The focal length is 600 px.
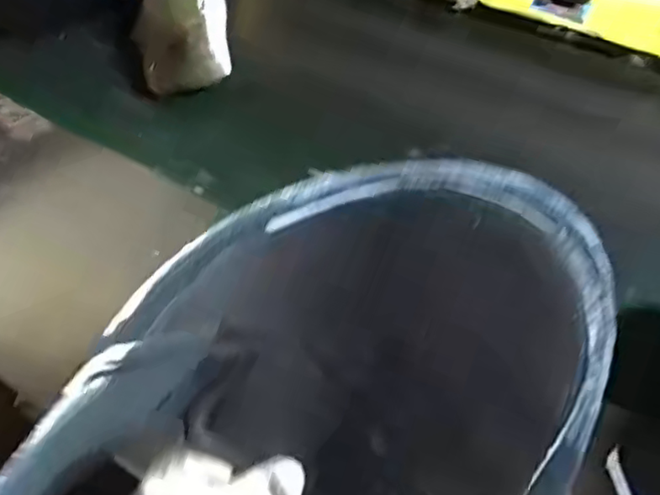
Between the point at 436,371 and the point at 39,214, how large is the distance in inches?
24.09

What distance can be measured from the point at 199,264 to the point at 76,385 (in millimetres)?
63

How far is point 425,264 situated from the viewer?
25.7 centimetres

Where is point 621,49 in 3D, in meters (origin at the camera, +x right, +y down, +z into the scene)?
(0.328, -0.226, 0.725)

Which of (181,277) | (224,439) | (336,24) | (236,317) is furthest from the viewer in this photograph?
(336,24)

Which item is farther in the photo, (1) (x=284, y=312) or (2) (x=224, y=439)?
(2) (x=224, y=439)

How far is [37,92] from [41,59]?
39 mm

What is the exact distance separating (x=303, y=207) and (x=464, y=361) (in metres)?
0.097

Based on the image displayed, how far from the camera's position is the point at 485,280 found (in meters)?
0.259

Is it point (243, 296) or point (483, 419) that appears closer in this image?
point (243, 296)

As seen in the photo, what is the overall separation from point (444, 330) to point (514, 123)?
20.59 inches

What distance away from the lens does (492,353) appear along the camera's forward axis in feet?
0.875

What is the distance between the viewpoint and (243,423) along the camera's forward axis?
0.283 meters

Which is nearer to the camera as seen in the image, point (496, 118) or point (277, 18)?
point (496, 118)

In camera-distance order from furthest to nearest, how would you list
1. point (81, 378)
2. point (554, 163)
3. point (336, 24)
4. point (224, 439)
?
point (336, 24) → point (554, 163) → point (224, 439) → point (81, 378)

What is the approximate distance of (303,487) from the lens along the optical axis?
0.959ft

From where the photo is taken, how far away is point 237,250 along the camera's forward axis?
9.29 inches

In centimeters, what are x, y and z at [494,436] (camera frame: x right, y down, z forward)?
(6.9, 8.0, 26.8)

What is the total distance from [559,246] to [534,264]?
0.040 feet

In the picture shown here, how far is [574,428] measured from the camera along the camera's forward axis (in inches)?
10.47

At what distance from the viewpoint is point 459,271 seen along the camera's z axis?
0.258 metres

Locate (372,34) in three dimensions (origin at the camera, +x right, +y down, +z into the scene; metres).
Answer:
(0.055, -0.283, 0.805)

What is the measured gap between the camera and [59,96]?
0.700 meters
